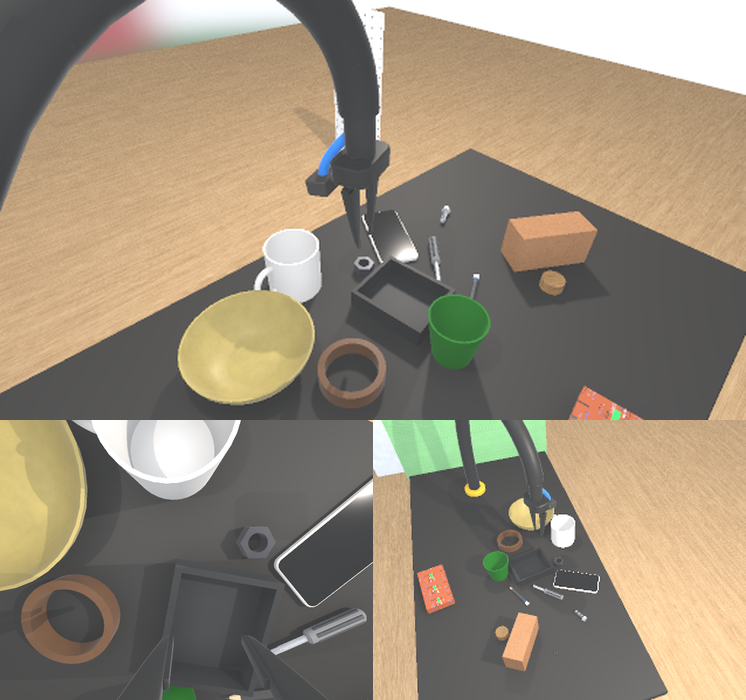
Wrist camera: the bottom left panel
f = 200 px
What depth does the camera see the spot at pixel (x=237, y=450) at (centimetres)? Roughly is fine. 20 cm
Give me the depth of the tray seen at (x=218, y=625). [centimetres] Roughly is fine. 23 cm
how far away is the nut seen at (x=263, y=546) from the camera in this shot
[centimetres] Roughly is fine. 21 cm
Checking: how far is the screwdriver seen at (x=326, y=629) from my camera right now (centimetres)? Roughly is fine. 22 cm
Given 30 cm, is the mug seen at (x=166, y=451) nearer the camera than that? yes
How much more distant than the spot at pixel (x=225, y=423) is the phone seen at (x=331, y=550) (centimetres)? Roughly is fine. 7 cm
